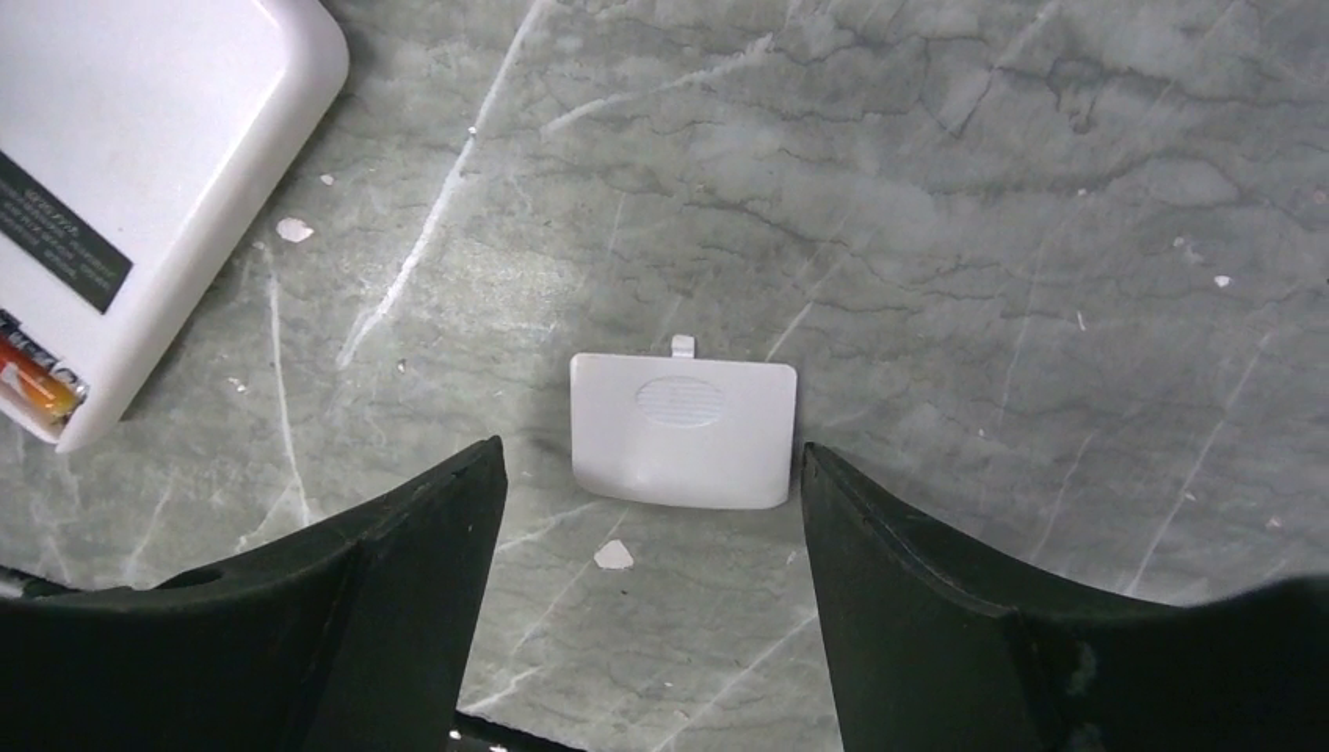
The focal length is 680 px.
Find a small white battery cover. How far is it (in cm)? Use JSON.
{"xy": [680, 419], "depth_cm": 15.3}
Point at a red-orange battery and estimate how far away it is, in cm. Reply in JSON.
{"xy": [25, 376], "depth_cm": 16.2}
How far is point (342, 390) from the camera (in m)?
0.165
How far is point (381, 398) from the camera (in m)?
0.164
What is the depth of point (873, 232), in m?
0.132
